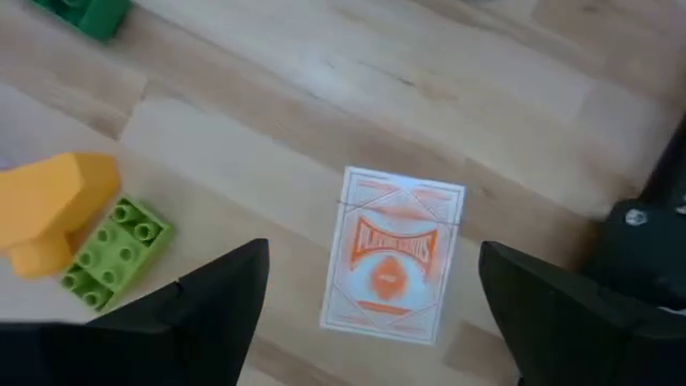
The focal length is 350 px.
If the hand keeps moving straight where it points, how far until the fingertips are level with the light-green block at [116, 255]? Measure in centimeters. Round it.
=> I'd say 7cm.
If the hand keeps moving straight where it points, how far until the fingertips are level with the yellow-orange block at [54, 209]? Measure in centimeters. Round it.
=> I'd say 7cm.
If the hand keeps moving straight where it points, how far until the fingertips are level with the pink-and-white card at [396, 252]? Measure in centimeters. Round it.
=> I'd say 9cm.
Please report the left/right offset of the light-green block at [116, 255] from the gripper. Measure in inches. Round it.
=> 5in to the left, more or less.
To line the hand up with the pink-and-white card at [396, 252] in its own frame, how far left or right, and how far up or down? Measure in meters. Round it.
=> Move the gripper 0.02m to the right and 0.05m down.
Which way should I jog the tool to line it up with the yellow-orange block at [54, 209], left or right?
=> Left!
